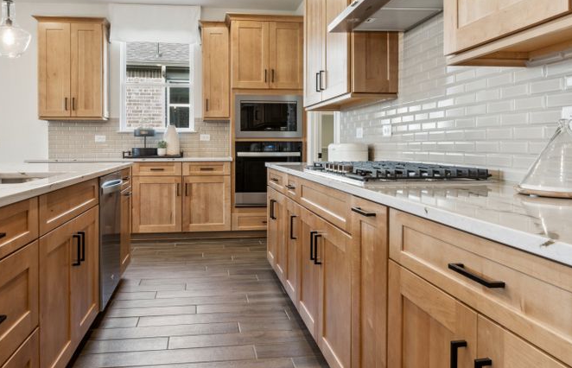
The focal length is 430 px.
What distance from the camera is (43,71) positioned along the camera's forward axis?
457 centimetres

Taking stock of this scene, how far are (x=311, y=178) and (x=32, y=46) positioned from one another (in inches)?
176

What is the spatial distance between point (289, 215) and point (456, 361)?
70.8 inches

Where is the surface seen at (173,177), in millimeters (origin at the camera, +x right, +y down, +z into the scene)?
(-1272, -75, 4705)

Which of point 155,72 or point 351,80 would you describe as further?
point 155,72

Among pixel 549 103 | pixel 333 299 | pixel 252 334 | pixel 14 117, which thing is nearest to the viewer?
pixel 549 103

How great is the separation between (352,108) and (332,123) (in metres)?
1.76

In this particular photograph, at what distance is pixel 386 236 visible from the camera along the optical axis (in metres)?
1.31

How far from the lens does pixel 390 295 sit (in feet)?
4.28

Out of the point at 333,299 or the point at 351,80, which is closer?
the point at 333,299

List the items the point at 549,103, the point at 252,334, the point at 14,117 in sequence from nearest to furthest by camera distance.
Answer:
the point at 549,103 < the point at 252,334 < the point at 14,117

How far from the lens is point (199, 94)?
5322 mm

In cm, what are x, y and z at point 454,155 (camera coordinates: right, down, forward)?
(79, -13, 208)

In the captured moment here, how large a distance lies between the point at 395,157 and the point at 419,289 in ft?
5.35

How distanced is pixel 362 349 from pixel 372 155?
1665 mm

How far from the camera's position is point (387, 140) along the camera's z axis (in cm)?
278

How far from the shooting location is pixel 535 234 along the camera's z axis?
722 mm

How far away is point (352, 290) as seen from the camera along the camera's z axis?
159cm

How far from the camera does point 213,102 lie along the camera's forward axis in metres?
5.02

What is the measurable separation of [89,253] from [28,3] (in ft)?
13.8

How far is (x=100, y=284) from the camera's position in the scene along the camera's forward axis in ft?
7.85

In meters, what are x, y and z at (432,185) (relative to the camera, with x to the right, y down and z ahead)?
(0.51, 0.00, 1.55)
